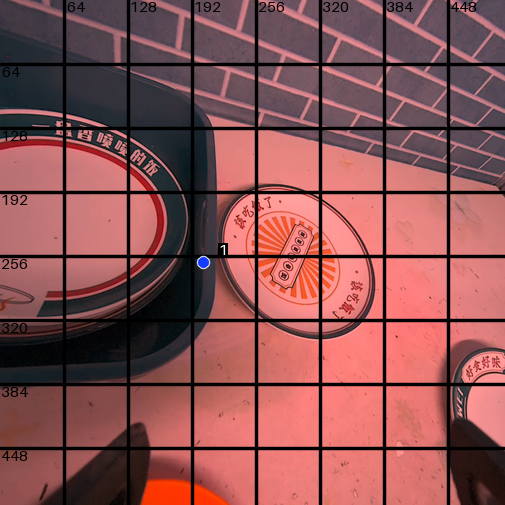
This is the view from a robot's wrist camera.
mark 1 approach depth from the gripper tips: 12.6 centimeters
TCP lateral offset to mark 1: Left by 6.2 centimeters
